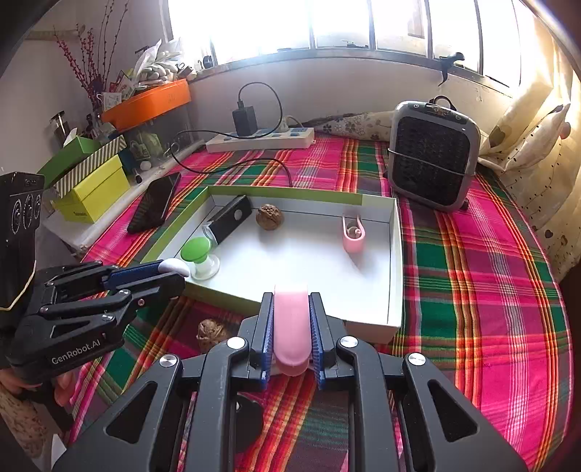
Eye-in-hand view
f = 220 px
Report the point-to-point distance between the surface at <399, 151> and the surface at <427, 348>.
22.5 cm.
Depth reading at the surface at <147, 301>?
12.1 cm.
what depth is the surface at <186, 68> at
42.1 cm.
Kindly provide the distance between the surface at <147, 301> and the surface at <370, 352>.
13.2 cm.
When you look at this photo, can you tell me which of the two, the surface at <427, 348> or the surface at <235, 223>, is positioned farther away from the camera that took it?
The surface at <235, 223>.
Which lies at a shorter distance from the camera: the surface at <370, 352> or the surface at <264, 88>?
The surface at <370, 352>.
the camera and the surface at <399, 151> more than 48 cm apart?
No.
